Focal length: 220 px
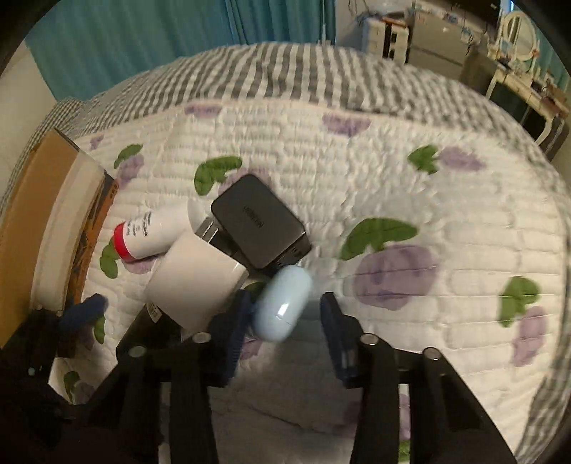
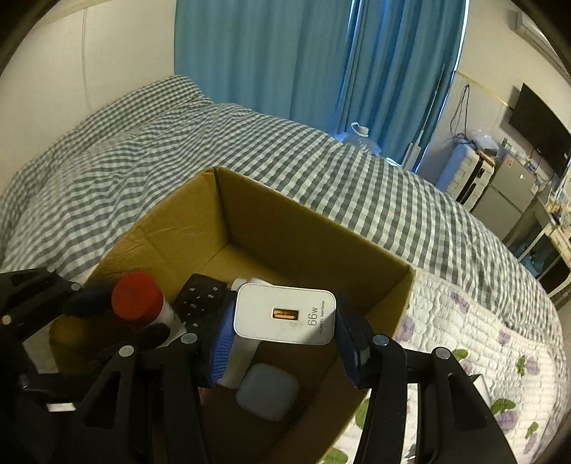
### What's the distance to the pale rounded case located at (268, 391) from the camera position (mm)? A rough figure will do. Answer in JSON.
{"answer_mm": 153}

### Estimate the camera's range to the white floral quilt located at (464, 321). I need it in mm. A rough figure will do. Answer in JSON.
{"answer_mm": 197}

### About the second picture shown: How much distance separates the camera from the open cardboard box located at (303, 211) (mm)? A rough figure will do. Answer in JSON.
{"answer_mm": 153}

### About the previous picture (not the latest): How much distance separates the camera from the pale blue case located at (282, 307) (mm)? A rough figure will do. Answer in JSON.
{"answer_mm": 111}

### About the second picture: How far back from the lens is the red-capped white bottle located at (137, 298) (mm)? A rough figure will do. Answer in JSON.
{"answer_mm": 111}

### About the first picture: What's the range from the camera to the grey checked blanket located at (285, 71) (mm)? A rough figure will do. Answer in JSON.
{"answer_mm": 208}

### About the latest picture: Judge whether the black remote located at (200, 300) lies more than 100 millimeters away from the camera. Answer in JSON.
{"answer": true}

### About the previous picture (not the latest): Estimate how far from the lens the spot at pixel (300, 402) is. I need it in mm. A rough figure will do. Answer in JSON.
{"answer_mm": 100}

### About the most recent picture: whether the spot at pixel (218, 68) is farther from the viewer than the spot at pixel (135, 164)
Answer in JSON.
{"answer": true}

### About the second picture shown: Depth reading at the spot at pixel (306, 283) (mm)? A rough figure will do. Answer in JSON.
{"answer_mm": 214}

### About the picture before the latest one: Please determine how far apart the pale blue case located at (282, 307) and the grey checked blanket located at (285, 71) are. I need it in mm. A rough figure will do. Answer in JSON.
{"answer_mm": 255}

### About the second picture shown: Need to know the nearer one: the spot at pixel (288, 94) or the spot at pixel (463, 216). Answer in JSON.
{"answer": "spot at pixel (463, 216)"}

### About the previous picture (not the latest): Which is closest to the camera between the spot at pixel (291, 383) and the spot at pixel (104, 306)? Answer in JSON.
{"answer": "spot at pixel (291, 383)"}

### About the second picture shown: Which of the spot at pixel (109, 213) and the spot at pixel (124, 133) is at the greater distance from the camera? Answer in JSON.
{"answer": "spot at pixel (124, 133)"}

